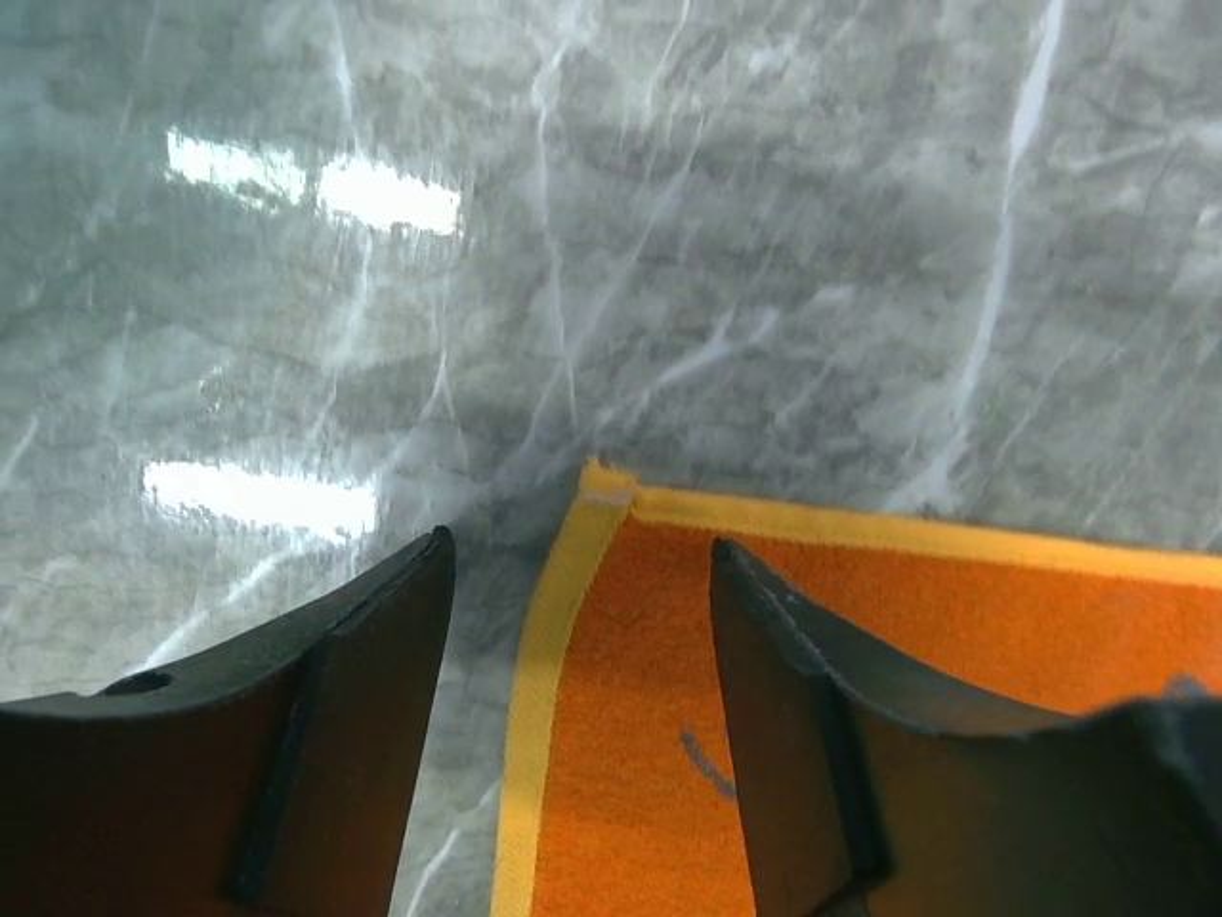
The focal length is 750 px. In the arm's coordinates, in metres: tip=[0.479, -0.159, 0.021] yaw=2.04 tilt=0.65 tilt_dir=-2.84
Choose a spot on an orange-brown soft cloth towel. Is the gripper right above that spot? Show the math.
Orange-brown soft cloth towel: at (617, 801)
Going straight down, the gripper lands at: (576, 543)
Error right in the picture ≈ 0.009 m
Error up in the picture ≈ -0.065 m
Picture right, in the arm's axes = (cos(yaw), sin(yaw)) = (cos(2.04), sin(2.04)) = (-0.452, 0.892)
Picture up, in the arm's axes = (-sin(yaw), cos(yaw)) = (-0.892, -0.452)
Move = error right × picture right + error up × picture up = 0.009 × (-0.452, 0.892) + (-0.065) × (-0.892, -0.452) = (0.054, 0.037) m
New position = tip + move = (0.479, -0.159) + (0.054, 0.037) = (0.533, -0.122) m
Distance to move = √(0.054² + 0.037²) = 0.065 m
Lined up (within 0.02 m)? 0.065 ≥ 0.02, so no
